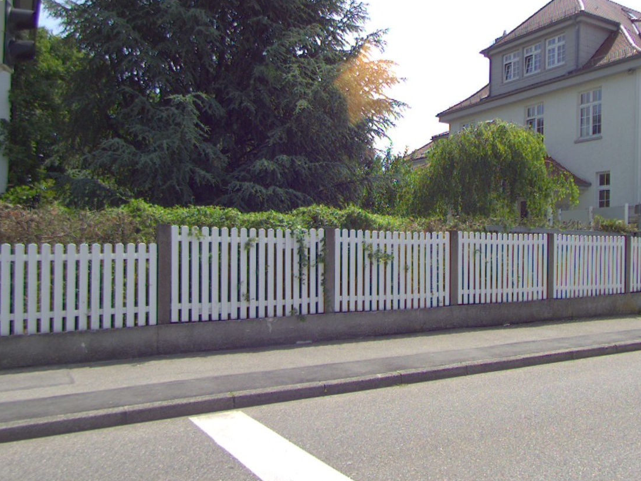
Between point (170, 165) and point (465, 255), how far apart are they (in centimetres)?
602

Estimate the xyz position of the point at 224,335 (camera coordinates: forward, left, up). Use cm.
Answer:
(780, 129, -122)

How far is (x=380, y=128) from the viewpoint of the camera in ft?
49.5

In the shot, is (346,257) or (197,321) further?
(346,257)

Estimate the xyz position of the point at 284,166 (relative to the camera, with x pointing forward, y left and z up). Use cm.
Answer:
(1314, 82, 162)

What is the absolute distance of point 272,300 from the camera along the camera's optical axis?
27.1 feet

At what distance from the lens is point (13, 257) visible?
6.70 meters

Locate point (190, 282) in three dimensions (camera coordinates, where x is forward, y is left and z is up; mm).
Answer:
(7691, 1718, -534)

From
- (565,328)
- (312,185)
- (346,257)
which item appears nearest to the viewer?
(346,257)

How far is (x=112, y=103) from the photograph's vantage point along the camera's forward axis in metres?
15.2

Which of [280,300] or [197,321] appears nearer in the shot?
[197,321]

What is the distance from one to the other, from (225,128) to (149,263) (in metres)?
8.00

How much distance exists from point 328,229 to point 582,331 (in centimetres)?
433

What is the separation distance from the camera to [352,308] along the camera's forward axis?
876 cm

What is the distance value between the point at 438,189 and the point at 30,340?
914 centimetres

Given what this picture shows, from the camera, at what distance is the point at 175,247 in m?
7.67

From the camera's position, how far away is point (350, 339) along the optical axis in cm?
821

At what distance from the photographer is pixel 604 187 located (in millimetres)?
26946

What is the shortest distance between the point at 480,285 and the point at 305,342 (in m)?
3.71

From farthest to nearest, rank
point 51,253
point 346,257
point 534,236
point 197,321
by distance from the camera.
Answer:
1. point 534,236
2. point 346,257
3. point 197,321
4. point 51,253

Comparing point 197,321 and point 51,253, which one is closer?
point 51,253

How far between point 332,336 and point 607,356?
384 centimetres

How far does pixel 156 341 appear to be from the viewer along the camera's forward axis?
7407 millimetres
